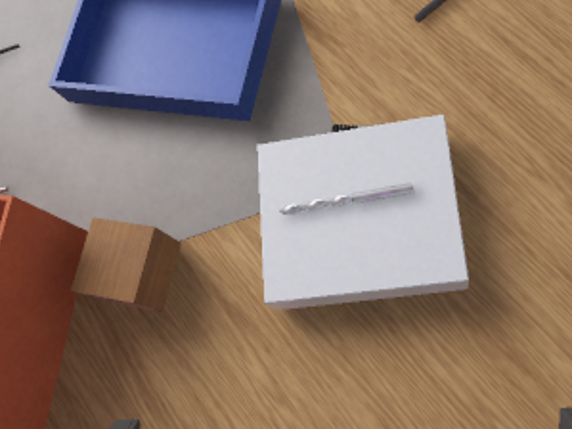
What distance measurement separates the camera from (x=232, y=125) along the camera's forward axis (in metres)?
0.44

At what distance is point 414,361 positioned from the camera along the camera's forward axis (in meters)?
0.35

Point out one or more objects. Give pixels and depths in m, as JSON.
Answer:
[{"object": "block", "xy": [127, 265], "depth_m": 0.381}, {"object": "box", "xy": [360, 232], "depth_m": 0.358}, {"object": "tray", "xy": [169, 41], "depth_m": 0.476}]

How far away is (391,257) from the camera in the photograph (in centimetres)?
34.8

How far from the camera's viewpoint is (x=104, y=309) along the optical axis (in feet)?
1.38

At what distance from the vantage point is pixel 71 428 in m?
0.40

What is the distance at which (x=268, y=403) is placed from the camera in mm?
369

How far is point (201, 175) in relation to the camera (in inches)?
17.06

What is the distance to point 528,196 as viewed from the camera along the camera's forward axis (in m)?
0.36
